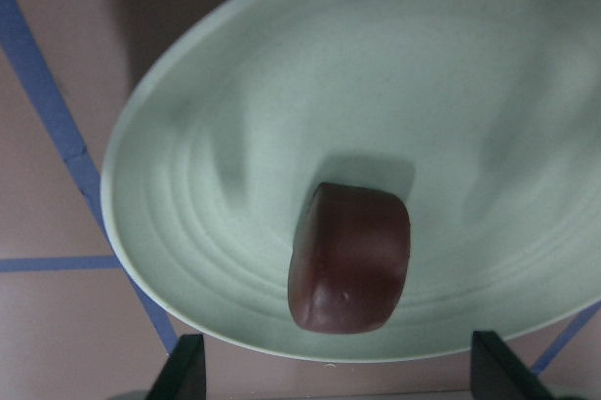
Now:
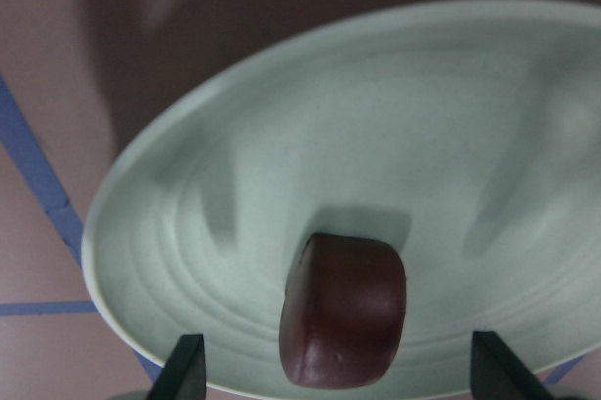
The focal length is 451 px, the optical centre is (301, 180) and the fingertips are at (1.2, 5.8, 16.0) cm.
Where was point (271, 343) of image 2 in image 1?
[279, 300]
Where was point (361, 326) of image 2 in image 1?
[367, 269]
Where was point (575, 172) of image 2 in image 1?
[574, 120]
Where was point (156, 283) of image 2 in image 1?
[170, 232]
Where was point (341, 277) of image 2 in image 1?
[348, 223]
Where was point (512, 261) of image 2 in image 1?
[514, 216]
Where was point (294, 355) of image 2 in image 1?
[302, 296]
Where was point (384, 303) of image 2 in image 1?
[390, 250]
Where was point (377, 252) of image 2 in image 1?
[382, 201]
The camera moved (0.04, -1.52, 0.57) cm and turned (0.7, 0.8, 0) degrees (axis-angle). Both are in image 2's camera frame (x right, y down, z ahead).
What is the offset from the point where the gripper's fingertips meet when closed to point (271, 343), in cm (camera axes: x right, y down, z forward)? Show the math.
Same point in image 1: (279, 300)
Lens distortion: small
Without the rotation = (279, 300) rotated by (-0.7, -0.8, 0) degrees = (273, 306)
Shift in y = 306 - 343 = -37 px
Pixels from centre = 306 - 180 = 126 px
Depth = (focal length × move down - pixels from centre × move ahead) / shift = (451 × (-1.52) - 126 × 0.57) / (-37) = (-685.52 - 71.82) / (-37) = -757.34 / (-37) = 20.5 cm
Right of the camera = (x - centre x) × depth / focal length = (271 - 301) × 20.5 / 451 = -1.4 cm
Down from the camera = (y - centre y) × depth / focal length = (343 - 180) × 20.5 / 451 = 7.4 cm
From the fingertips = (right, down, depth) - fingertips = (-1.4, 7.4, 20.5) - (1.2, 5.8, 16.0) = (-2.6, 1.6, 4.5) cm
Between the fingers? no
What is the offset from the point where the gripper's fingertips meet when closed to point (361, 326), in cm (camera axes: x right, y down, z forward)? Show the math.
Same point in image 1: (367, 269)
Lens distortion: small
Without the rotation = (367, 269) rotated by (-0.7, -0.8, 0) degrees = (361, 275)
Shift in y = 275 - 326 = -51 px
Pixels from centre = 275 - 180 = 95 px
Depth = (focal length × move down - pixels from centre × move ahead) / shift = (451 × (-1.52) - 95 × 0.57) / (-51) = (-685.52 - 54.15) / (-51) = -739.67 / (-51) = 14.5 cm
Right of the camera = (x - centre x) × depth / focal length = (361 - 301) × 14.5 / 451 = 1.9 cm
Down from the camera = (y - centre y) × depth / focal length = (326 - 180) × 14.5 / 451 = 4.7 cm
From the fingertips = (right, down, depth) - fingertips = (1.9, 4.7, 14.5) - (1.2, 5.8, 16.0) = (0.7, -1.1, -1.5) cm
Between the fingers? maybe
